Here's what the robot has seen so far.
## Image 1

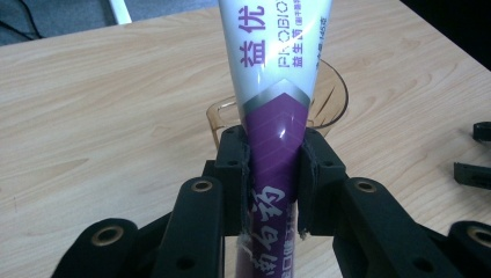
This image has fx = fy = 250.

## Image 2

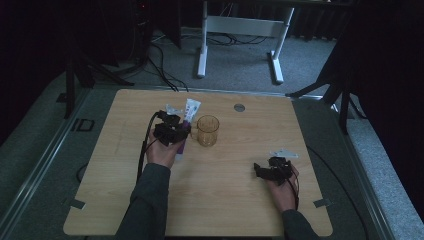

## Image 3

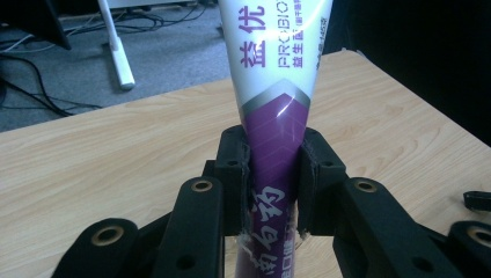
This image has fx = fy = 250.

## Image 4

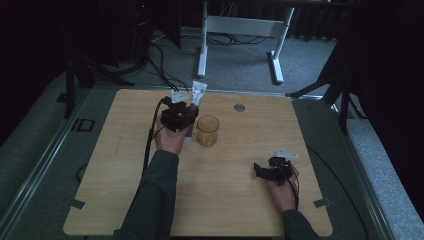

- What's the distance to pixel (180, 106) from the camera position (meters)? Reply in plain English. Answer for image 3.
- Estimated at 0.383 m.
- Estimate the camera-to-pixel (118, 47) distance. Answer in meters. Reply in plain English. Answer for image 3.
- Roughly 1.400 m from the viewpoint.
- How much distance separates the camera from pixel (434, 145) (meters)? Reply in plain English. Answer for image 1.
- I'd say 0.302 m.
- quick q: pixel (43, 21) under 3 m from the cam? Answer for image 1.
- Yes
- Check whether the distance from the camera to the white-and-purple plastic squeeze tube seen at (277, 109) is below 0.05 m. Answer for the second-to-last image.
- No
